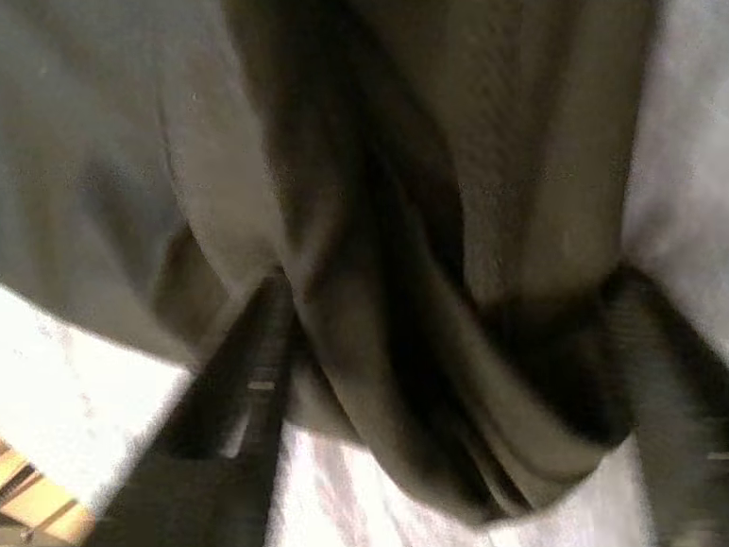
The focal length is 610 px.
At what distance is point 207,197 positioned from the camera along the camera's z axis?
0.111m

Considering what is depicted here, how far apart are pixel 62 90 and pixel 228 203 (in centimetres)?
6.0

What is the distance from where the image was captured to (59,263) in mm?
160

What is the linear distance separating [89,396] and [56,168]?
121 mm

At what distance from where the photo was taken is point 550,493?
0.109m

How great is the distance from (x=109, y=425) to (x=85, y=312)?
10.0 centimetres

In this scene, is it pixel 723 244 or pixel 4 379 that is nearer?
pixel 723 244

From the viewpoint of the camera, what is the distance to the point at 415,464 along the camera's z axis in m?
0.115

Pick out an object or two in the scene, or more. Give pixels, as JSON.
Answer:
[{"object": "cloth", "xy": [454, 130]}]

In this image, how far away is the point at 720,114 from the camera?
0.083 meters

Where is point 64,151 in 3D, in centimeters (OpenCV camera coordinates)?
(-7.0, -2.9, 14.7)

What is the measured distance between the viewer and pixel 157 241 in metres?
0.138

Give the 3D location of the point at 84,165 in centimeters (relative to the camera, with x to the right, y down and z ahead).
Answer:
(-6.5, -2.5, 14.4)

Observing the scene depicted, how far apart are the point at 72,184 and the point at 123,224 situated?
0.019 meters

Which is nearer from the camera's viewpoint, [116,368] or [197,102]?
[197,102]

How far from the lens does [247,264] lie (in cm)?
11.4

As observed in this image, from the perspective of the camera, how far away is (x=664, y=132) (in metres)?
0.088
